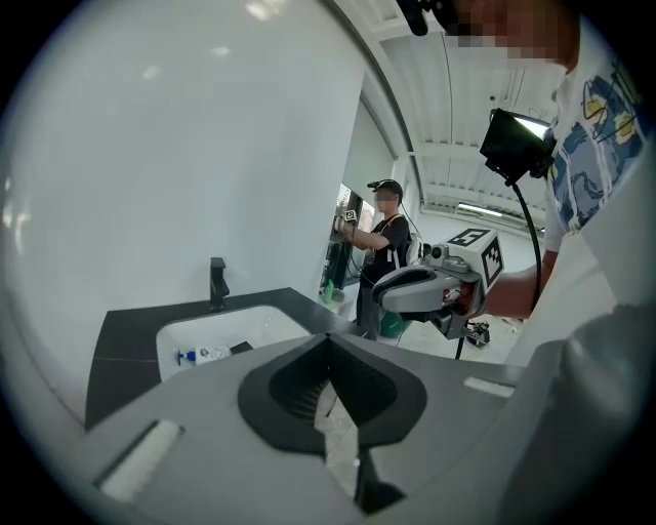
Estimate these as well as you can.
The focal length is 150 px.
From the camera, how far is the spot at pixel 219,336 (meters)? 0.386 meters.
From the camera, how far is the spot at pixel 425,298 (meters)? 0.151 meters.
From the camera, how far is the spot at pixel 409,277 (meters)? 0.203 meters.
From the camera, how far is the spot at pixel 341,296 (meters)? 1.483 meters.
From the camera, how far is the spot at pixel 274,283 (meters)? 0.665 meters.
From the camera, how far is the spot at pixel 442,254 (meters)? 0.192 meters.
